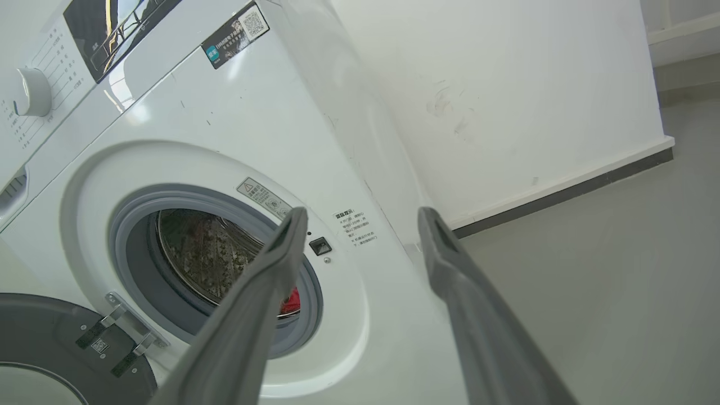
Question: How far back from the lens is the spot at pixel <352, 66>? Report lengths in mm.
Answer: Around 516 mm.

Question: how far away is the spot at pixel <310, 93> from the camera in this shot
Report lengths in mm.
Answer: Around 254 mm.

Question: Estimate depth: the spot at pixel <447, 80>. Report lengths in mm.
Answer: Around 781 mm.

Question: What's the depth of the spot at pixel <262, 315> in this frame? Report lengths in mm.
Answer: Around 70 mm.

